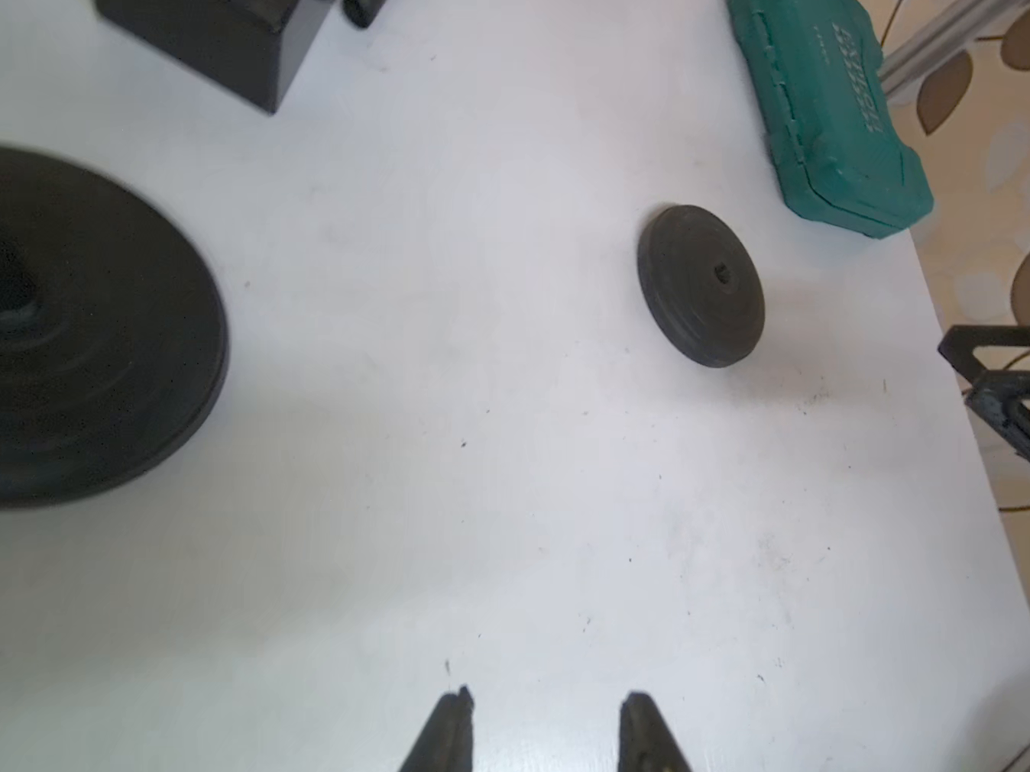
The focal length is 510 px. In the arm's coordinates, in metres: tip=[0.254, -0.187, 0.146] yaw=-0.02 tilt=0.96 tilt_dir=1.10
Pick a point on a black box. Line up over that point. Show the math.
Black box: pixel (237, 25)
Spot straight below the gripper: (368, 678)
Offset right in the picture ≈ -0.088 m
Offset up in the picture ≈ 0.225 m
Picture right, in the arm's axes = (cos(yaw), sin(yaw)) = (cos(-0.02), sin(-0.02)) = (1.000, -0.020)
Picture up, in the arm's axes = (-sin(yaw), cos(yaw)) = (0.020, 1.000)
Move = offset right · picture right + offset up · picture up = -0.088 · (1.000, -0.020) + 0.225 · (0.020, 1.000) = (-0.083, 0.227) m
Goal = tip + move = (0.254, -0.187) + (-0.083, 0.227) = (0.171, 0.040) m
Length of the move = √((-0.083)² + 0.227²) = 0.242 m
Lined up before moving (within 0.02 m)? 0.242 ≥ 0.02, so no
